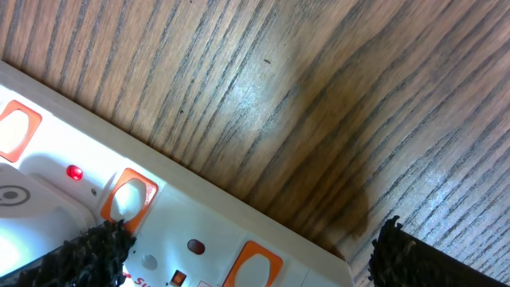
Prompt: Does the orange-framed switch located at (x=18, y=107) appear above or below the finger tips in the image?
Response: above

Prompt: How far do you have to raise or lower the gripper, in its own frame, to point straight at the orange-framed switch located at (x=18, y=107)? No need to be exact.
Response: up 4 centimetres

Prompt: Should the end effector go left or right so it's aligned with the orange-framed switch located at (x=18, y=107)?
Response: left

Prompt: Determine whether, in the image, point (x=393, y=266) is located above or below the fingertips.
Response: below

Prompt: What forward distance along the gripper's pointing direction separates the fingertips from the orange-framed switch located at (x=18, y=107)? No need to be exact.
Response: 3 centimetres

